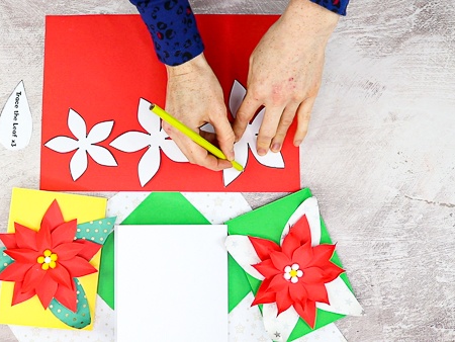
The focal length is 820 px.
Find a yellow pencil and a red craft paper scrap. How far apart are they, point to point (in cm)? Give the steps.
Yellow pencil: pixel (192, 135), depth: about 89.1 cm
Red craft paper scrap: pixel (121, 101), depth: about 97.7 cm
Offset in the image plane: about 9.3 cm
Depth offset = 97.7 - 89.1 = 8.6 cm
Total distance = sqrt(offset in the image plane^2 + depth offset^2) = sqrt(9.3^2 + 8.6^2) = 12.7 cm
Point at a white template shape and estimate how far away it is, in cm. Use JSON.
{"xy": [247, 139], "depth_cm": 96.9}
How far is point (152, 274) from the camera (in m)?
0.950
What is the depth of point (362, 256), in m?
0.962
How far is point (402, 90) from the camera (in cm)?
97.3
